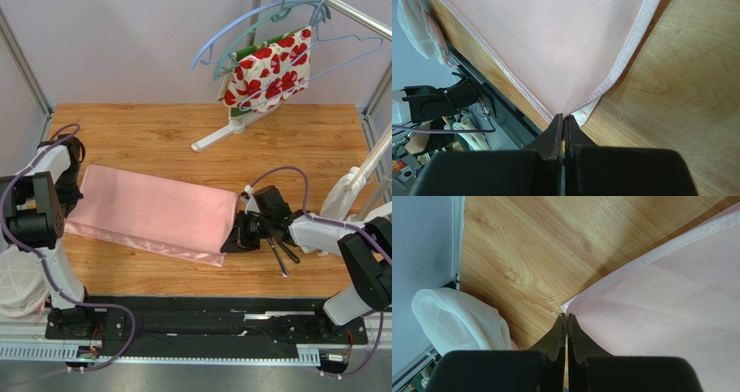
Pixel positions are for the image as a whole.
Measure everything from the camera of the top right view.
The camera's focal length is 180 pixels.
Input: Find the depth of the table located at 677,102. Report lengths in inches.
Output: 4.0 inches.
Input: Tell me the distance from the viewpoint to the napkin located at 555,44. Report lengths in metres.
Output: Maybe 0.157 metres.
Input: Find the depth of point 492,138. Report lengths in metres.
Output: Point 492,138 sits about 0.682 metres away.
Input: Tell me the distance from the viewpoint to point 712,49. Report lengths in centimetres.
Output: 7.9 centimetres, roughly.
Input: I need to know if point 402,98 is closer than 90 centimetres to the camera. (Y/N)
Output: Y
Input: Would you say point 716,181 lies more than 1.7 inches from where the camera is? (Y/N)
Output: Y
